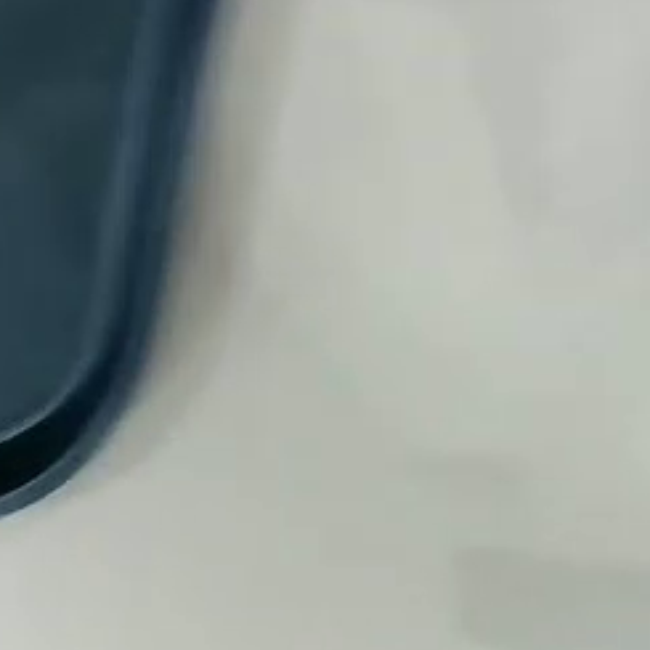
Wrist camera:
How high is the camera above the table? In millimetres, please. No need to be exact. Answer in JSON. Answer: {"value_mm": 200}
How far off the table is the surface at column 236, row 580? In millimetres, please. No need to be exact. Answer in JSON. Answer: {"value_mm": 0}
